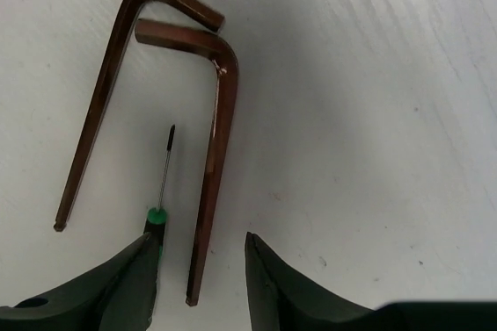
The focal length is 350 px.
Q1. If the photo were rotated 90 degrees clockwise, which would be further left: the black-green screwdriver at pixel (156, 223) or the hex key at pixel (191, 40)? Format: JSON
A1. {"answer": "the black-green screwdriver"}

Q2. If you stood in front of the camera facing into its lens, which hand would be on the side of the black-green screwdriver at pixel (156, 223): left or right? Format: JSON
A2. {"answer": "right"}

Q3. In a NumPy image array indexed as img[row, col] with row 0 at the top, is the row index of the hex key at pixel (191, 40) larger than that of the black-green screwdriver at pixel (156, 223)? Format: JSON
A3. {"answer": "no"}

